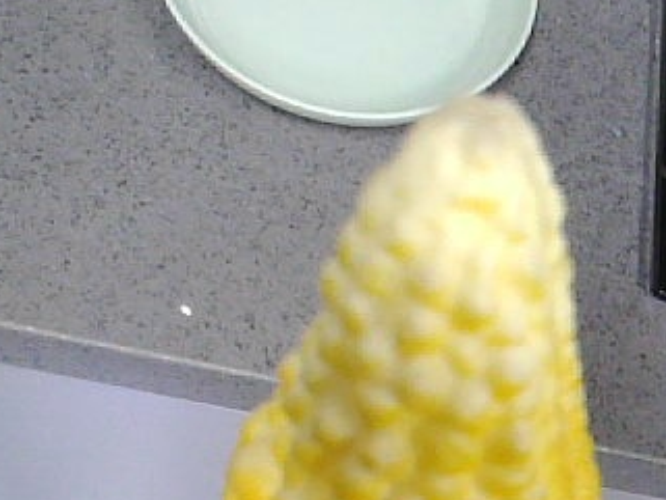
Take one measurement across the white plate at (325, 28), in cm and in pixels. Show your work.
Real size: about 17.6 cm
Opposite edges: (183, 28), (530, 28)
Size in pixels = 530 - 183 = 347 px
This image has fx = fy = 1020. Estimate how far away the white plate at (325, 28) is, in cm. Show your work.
Distance = focal length * real size / size in pixels = 1020 * 17.6 / 347 = 51.7 cm
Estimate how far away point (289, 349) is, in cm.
45.6
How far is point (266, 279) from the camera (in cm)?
47.0
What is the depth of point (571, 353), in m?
0.095
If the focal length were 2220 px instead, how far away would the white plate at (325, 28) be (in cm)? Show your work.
Distance = focal length * real size / size in pixels = 2220 * 17.6 / 347 = 112.6 cm
